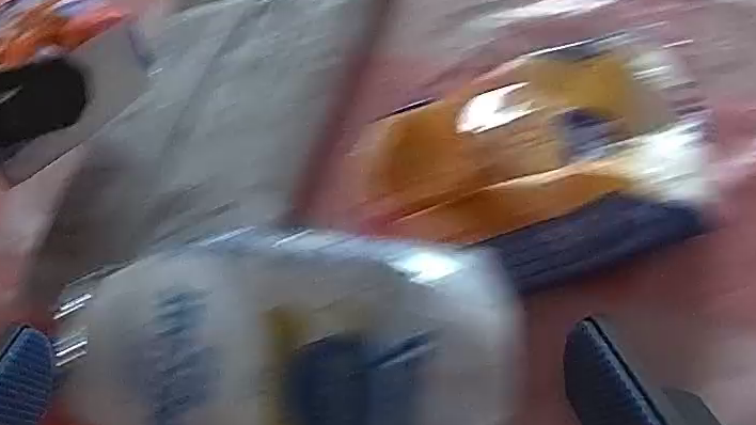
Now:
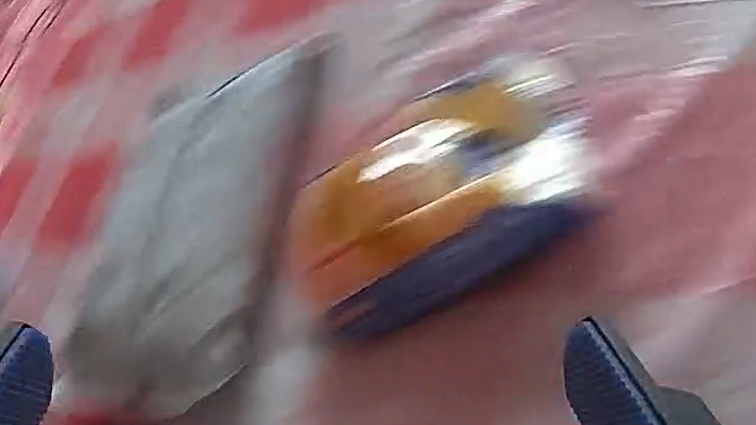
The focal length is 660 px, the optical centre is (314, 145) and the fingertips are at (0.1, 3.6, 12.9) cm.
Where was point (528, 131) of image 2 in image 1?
[652, 122]
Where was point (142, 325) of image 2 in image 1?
[146, 243]
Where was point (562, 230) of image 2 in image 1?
[677, 237]
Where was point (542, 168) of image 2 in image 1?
[666, 165]
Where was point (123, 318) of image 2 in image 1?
[124, 230]
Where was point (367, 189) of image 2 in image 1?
[459, 143]
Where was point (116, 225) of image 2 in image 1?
[128, 120]
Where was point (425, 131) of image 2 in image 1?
[527, 93]
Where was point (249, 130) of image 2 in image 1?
[303, 47]
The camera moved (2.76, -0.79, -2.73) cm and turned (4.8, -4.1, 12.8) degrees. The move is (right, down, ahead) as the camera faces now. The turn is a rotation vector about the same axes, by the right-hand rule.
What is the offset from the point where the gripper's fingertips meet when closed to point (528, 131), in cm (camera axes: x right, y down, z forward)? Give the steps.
Match in image 1: (652, 122)
Lens distortion: too large to triangulate
Estimated depth ≈ 15.0 cm
Right of the camera = (x − centre x) × depth / focal length = (528 − 314) × 15.0 / 660 = 4.9 cm
Down from the camera = (y − centre y) × depth / focal length = (131 − 145) × 15.0 / 660 = -0.3 cm
From the fingertips = (right, down, depth) − fingertips = (4.9, -0.3, 15.0) − (0.1, 3.6, 12.9) = (4.8, -3.9, 2.1) cm
Between the fingers? no
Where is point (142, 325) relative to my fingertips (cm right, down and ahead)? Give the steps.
Match in image 1: (146, 243)
Lens distortion: small
Corrected for the turn = (146, 243) rotated by (-4.8, 4.1, -12.8) degrees = (225, 328)
Disparity in x = 225 − 142 = 83 px
Pixels from centre = 225 − 314 = -89 px
Depth = (focal length × move right − pixels from centre × move ahead) / disparity = (660 × 2.76 − (-89) × (-2.73)) / 83 = (1821.6 − 242.97) / 83 = 1578.63 / 83 = 19.0 cm
Right of the camera ≈ -5.2 cm
Down from the camera ≈ 5.4 cm
From the fingertips = (right, down, depth) − fingertips = (-5.2, 5.4, 19.0) − (0.1, 3.6, 12.9) = (-5.3, 1.8, 6.1) cm
Between the fingers? no
